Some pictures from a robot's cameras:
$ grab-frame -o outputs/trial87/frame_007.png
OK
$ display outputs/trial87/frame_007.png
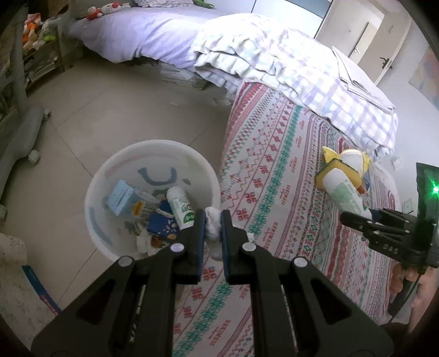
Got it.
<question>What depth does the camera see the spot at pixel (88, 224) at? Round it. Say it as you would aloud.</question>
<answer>Sixteen centimetres.</answer>
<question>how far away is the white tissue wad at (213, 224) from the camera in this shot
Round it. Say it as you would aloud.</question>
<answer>Eleven centimetres.</answer>
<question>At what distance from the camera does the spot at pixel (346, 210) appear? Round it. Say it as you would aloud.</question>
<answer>Seventeen centimetres.</answer>
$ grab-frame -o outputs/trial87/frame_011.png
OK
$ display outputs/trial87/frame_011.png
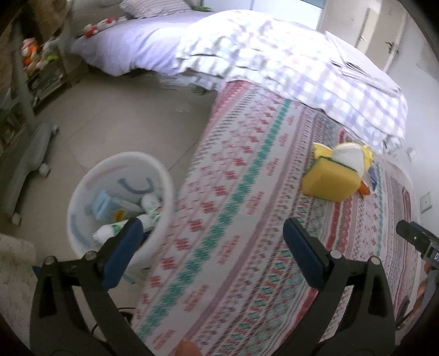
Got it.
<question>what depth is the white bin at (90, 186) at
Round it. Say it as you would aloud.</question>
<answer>Twenty-four centimetres.</answer>
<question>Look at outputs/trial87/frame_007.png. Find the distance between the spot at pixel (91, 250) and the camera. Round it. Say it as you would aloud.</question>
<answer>Thirty-seven centimetres.</answer>
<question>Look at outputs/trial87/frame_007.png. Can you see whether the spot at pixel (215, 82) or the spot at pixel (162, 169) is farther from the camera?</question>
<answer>The spot at pixel (215, 82).</answer>
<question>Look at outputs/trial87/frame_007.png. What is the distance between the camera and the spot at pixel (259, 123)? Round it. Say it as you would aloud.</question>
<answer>Thirty centimetres.</answer>
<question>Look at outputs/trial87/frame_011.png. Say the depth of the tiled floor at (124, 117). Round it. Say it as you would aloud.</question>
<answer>Seventy-two centimetres.</answer>
